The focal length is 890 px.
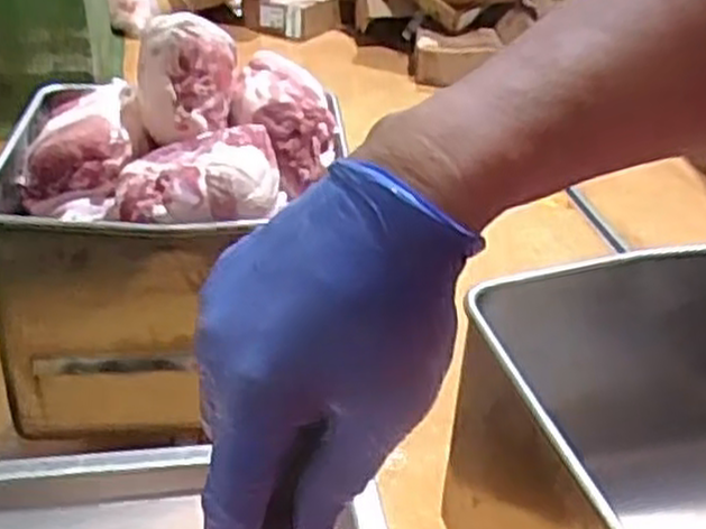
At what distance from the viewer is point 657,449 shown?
1.58m

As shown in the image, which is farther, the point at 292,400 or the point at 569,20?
the point at 569,20

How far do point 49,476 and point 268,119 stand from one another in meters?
1.03

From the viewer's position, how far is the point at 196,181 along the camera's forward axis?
1474 mm

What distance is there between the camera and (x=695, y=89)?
34.1 centimetres

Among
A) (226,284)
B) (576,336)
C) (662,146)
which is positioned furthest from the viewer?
(576,336)

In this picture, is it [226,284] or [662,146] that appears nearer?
[226,284]

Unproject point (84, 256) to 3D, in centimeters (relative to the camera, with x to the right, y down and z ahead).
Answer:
(-44.9, -1.5, 149.2)

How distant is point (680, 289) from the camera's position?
1.44 metres

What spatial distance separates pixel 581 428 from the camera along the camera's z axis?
153.9 centimetres

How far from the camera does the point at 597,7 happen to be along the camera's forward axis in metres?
0.36

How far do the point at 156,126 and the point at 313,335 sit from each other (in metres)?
1.54

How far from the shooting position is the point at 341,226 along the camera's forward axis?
296 mm

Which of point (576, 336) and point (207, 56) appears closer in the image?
point (576, 336)

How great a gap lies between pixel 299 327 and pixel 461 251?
6.0 centimetres

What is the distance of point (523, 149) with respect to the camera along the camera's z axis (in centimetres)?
30.9

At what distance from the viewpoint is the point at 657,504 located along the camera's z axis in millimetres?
1543

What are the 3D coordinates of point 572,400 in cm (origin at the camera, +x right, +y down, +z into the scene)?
(37.2, 23.0, 150.5)

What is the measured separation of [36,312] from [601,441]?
1.03 meters

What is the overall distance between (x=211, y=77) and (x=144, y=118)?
0.17 m

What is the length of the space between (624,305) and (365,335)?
3.971ft

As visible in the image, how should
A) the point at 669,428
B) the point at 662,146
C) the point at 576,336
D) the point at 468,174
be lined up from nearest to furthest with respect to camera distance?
the point at 468,174 → the point at 662,146 → the point at 576,336 → the point at 669,428

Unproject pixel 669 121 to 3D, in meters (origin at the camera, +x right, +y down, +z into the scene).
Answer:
(0.125, -0.057, 0.350)
